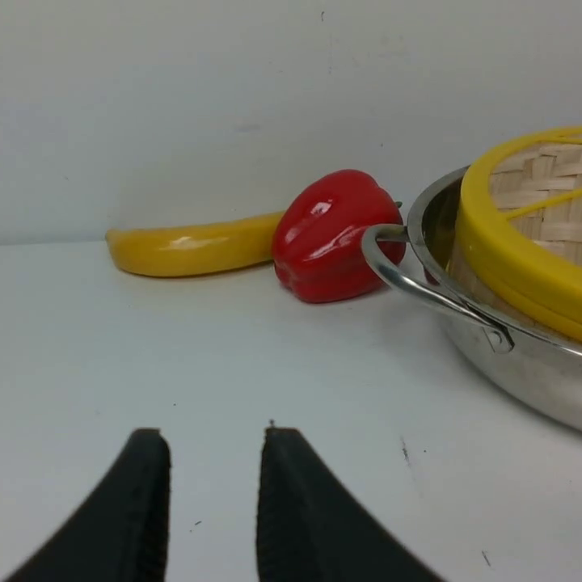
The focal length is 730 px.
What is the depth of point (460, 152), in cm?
56.3
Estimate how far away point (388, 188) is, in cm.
58.1
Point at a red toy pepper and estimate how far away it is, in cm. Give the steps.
Position in the image: (343, 204)
Edges: (314, 302), (356, 171)
Size in the image = sqrt((356 - 314)^2 + (302 - 171)^2) = 138 px
Actual size: about 9.4 cm
Depth = focal length * actual size / size in the image = 730 * 9.4 / 138 = 49.7 cm
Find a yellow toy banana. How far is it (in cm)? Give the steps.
Position in the image: (199, 249)
Edges: (194, 226), (199, 274)
Size in the image = sqrt((199 - 194)^2 + (274 - 226)^2) = 48 px
Actual size: about 3.5 cm
Depth = focal length * actual size / size in the image = 730 * 3.5 / 48 = 53.2 cm
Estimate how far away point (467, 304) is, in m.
0.36
